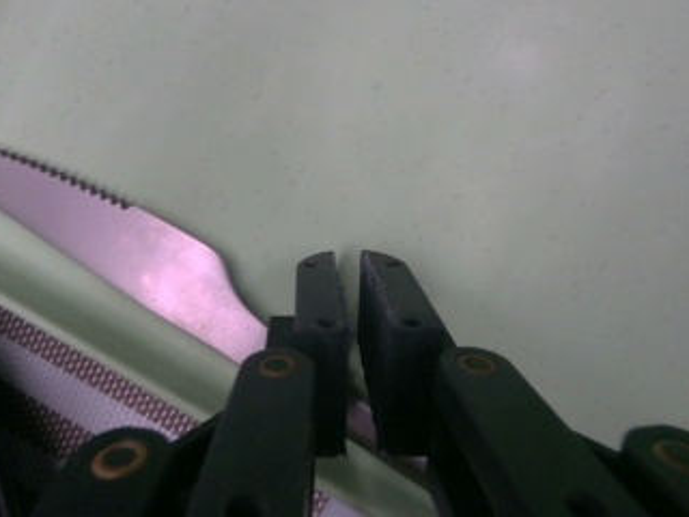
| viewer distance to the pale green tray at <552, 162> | 0.107 m |
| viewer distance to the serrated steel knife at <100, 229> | 0.112 m |
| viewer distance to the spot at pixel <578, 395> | 0.107 m |
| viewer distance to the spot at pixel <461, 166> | 0.108 m |
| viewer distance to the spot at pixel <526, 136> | 0.108 m |
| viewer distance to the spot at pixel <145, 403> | 0.115 m |
